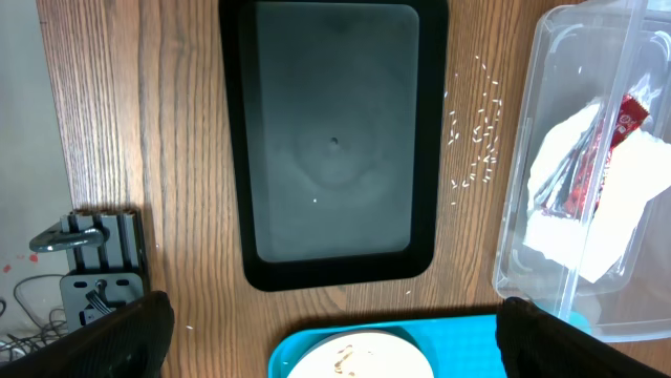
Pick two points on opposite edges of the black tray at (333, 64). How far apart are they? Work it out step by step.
True size ≈ 20.7 cm
Edges: (232, 145), (439, 145)
Apparent size = 439 - 232 = 207 px
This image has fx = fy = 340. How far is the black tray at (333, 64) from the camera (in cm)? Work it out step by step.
Distance = focal length · true size / apparent size = 340 · 20.7 / 207 = 34.0 cm
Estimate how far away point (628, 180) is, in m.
0.37
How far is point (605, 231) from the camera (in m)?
0.38
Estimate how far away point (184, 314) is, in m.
0.36
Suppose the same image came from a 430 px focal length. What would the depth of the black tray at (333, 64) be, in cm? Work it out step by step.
Distance = focal length · true size / apparent size = 430 · 20.7 / 207 = 43.0 cm
